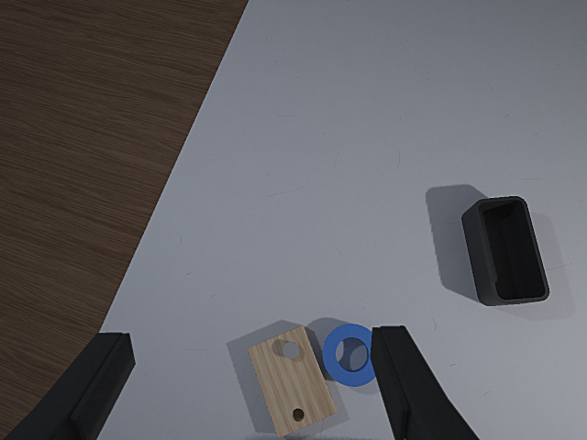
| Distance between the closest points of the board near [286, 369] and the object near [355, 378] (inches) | 0.2 |
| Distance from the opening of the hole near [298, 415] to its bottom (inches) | 0.6 |
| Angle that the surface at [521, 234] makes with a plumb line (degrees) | 0 |
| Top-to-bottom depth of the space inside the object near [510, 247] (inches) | 1.3 |
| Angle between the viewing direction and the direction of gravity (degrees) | 17 |
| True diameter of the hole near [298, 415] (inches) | 0.5 |
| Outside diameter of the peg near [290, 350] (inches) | 0.6 |
